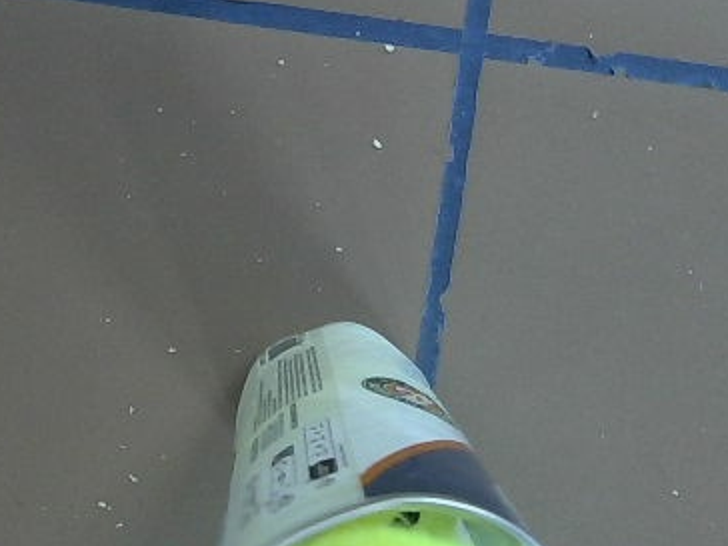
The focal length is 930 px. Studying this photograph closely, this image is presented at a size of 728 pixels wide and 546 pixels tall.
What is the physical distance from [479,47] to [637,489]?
197 millimetres

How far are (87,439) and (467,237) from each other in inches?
6.89

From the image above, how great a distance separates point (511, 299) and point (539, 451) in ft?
0.217

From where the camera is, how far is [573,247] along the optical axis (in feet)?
1.262

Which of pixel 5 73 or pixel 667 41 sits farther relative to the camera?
pixel 667 41

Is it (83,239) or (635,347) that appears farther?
(635,347)

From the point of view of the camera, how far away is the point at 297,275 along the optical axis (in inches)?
14.72

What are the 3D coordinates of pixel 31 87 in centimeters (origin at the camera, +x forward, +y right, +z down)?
(35.4, -12.9, -7.2)

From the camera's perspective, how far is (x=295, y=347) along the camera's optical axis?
33.0cm

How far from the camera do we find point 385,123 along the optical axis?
0.370m

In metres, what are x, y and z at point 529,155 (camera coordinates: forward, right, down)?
(0.377, 0.067, -0.048)

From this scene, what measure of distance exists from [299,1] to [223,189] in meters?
0.079

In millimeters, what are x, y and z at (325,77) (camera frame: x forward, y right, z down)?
(365, -15, -78)

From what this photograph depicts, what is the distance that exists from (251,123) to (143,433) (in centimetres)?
13.3

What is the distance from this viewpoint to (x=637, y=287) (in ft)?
1.279

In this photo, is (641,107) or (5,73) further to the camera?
(641,107)

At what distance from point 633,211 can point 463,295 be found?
7.8 centimetres

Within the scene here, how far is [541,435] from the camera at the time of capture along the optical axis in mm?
394

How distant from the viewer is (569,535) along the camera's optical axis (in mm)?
402

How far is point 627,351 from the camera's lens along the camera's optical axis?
15.48 inches

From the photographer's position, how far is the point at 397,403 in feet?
0.813
